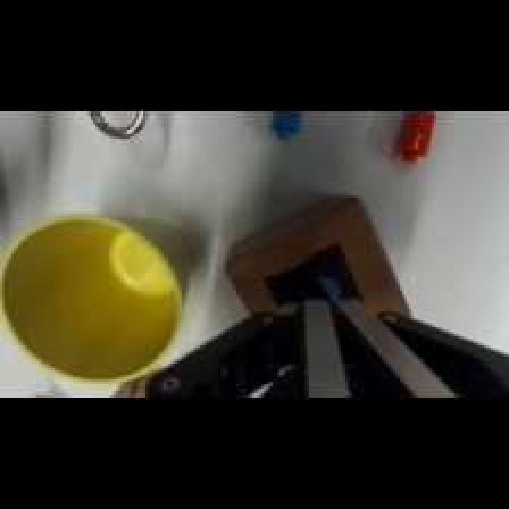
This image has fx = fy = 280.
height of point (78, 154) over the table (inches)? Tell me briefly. It's 0.0 inches up.
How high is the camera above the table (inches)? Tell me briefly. The camera is at 7.7 inches.
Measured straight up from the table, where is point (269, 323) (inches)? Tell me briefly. It's 3.8 inches up.
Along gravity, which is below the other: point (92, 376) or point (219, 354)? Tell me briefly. Point (92, 376) is lower.
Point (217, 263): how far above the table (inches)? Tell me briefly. It's 0.0 inches up.
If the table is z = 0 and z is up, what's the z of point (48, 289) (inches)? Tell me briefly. It's 2.2 inches up.
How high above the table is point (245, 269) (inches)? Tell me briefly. Its height is 1.4 inches.
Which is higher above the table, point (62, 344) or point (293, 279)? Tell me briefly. Point (62, 344) is higher.
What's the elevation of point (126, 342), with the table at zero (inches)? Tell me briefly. It's 2.0 inches up.
